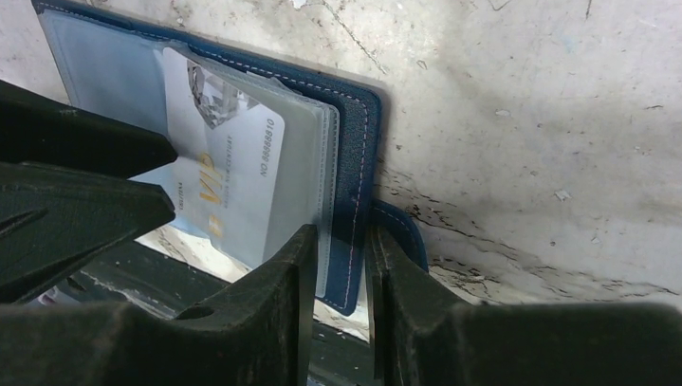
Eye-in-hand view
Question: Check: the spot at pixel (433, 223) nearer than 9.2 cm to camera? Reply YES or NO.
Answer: NO

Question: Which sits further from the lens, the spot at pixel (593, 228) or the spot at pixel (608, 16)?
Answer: Farther: the spot at pixel (593, 228)

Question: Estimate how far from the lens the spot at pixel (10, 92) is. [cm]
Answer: Roughly 14.6 cm.

